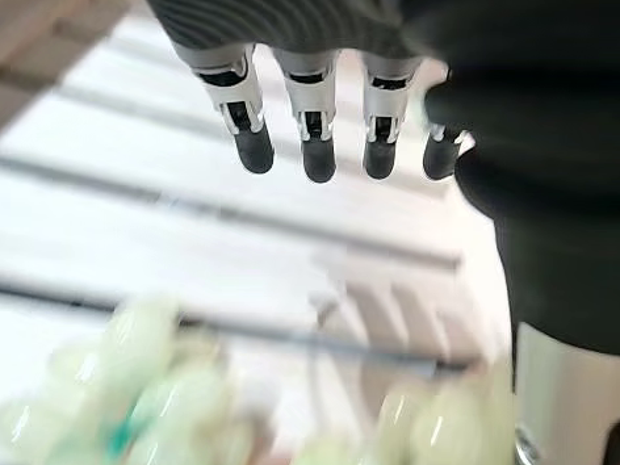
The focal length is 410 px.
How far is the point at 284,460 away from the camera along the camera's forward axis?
0.147 m

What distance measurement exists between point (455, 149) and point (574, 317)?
3.82 inches

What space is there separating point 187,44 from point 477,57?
70 millimetres

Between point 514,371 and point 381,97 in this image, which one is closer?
point 514,371

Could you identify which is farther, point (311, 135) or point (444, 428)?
point (311, 135)

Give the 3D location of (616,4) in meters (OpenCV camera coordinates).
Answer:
(0.031, -0.023, 0.041)

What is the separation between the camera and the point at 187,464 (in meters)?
0.130

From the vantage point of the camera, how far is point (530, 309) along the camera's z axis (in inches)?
2.45

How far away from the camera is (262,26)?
85mm

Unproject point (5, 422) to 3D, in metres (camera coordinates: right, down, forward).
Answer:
(-0.097, 0.062, 0.139)

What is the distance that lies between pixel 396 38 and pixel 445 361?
0.163 meters

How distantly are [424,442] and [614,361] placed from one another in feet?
0.276

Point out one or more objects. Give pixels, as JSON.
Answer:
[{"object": "green grapes", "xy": [191, 460]}]

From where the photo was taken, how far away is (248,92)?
0.459ft

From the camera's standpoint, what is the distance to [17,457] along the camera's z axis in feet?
0.443

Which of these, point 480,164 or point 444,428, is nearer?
point 480,164

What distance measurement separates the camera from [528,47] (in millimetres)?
48

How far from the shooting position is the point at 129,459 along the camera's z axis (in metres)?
0.129
